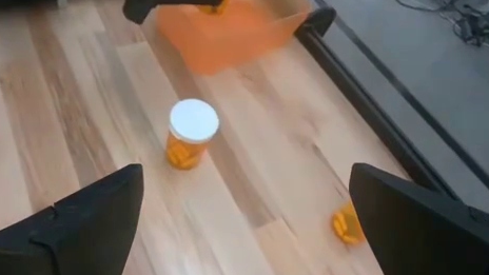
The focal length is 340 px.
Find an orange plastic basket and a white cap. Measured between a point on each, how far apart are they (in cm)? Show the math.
Orange plastic basket: pixel (227, 38), depth ≈ 39.5 cm
White cap: pixel (194, 117), depth ≈ 31.3 cm
Difference across the image ≈ 9.8 cm
Depth difference = 39.5 − 31.3 = 8.2 cm
Total distance = √(difference across the image² + depth difference²) = √(9.8² + 8.2²) = 12.8 cm
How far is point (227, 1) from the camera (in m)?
0.393
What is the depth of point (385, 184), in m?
0.086
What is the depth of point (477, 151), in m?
1.844
